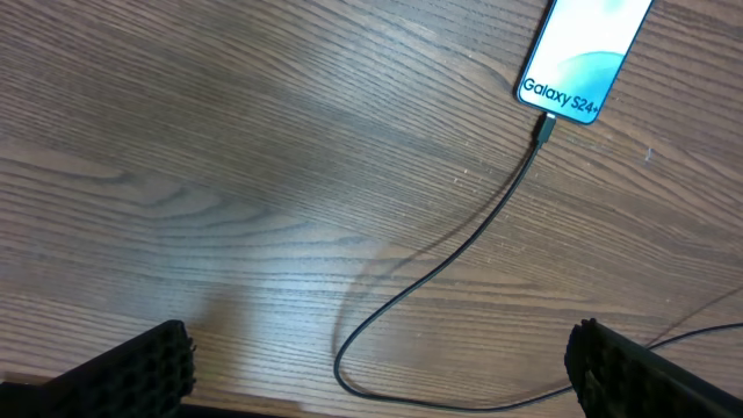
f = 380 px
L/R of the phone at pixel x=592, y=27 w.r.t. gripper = Right
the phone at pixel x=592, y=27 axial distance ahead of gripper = 0.234m
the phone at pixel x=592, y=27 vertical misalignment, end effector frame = 0.072m up
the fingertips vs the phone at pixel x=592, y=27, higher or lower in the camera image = Lower
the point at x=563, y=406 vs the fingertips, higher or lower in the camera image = Lower
